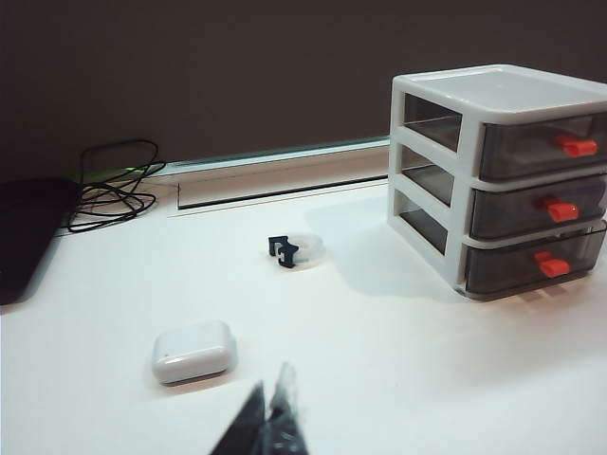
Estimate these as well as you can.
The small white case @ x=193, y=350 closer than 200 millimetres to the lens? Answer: no
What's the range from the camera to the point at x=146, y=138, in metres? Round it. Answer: 0.66 metres
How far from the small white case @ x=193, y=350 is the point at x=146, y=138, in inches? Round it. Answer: 18 inches
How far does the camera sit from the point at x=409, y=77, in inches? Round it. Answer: 17 inches
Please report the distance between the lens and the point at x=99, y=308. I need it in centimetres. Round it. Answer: 38 centimetres
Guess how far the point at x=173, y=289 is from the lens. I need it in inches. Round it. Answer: 16 inches
